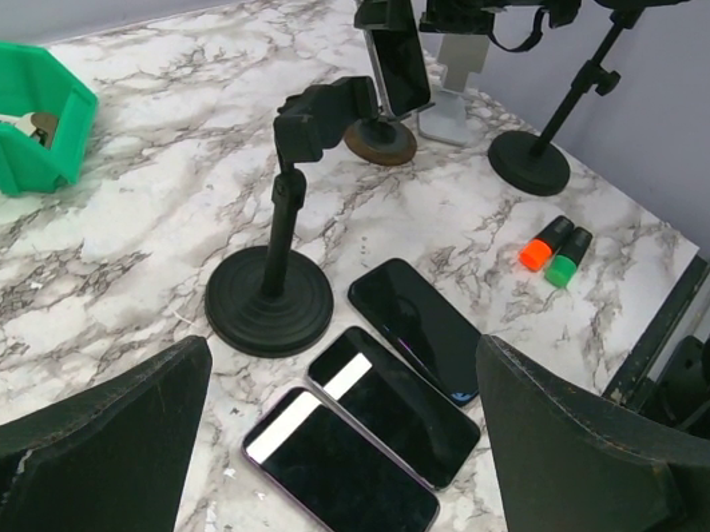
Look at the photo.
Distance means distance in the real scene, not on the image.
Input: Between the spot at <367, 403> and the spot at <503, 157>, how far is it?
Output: 15.6 in
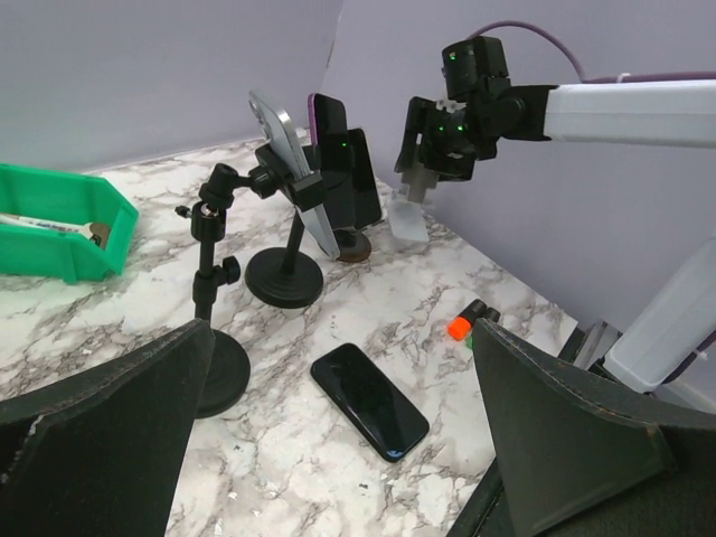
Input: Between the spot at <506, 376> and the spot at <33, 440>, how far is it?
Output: 4.0 in
